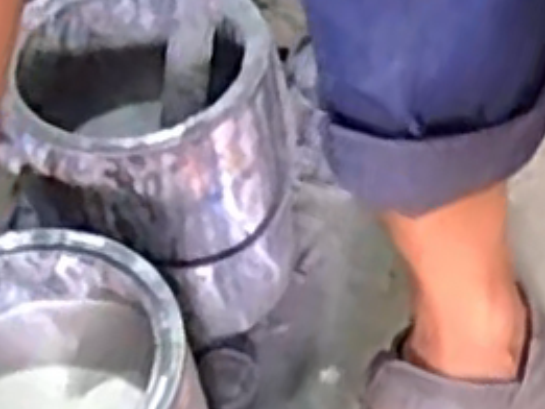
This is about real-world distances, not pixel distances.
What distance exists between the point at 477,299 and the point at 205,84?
240 mm

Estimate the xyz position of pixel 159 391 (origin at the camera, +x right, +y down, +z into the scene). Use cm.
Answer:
(-5.5, 9.3, 65.8)

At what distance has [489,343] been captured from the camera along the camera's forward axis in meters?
0.759

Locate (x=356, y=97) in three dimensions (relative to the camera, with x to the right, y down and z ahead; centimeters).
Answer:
(4.1, -5.3, 64.9)

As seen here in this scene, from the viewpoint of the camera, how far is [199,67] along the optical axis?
86.8 centimetres

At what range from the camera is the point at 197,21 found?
86.2 cm

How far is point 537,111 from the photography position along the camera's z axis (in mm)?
685

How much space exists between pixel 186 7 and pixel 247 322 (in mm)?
222

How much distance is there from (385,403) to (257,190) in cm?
16.0

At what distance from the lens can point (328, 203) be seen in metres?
0.985

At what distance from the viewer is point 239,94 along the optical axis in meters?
0.785

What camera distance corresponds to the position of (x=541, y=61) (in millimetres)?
675

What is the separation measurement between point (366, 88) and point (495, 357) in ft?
0.704

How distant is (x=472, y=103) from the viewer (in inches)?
25.97

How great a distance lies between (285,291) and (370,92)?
0.317 m

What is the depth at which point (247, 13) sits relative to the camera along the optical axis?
0.820m

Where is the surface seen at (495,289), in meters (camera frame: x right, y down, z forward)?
(0.130, 0.049, 0.754)

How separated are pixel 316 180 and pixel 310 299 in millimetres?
111
